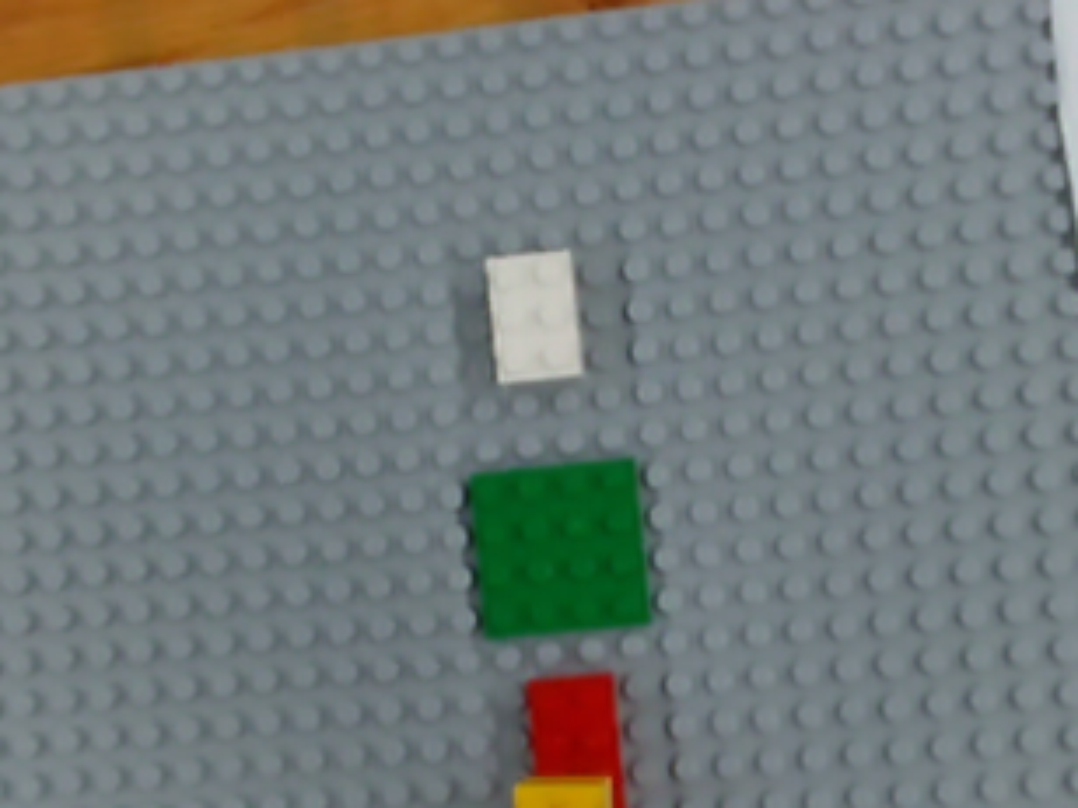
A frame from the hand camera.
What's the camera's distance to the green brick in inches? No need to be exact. The range from the camera to the green brick is 12 in.
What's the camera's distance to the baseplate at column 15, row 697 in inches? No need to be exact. The range from the camera to the baseplate at column 15, row 697 is 12 in.
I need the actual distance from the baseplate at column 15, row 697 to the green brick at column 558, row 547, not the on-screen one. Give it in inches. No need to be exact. Straight-line distance, the baseplate at column 15, row 697 to the green brick at column 558, row 547: 4 in.
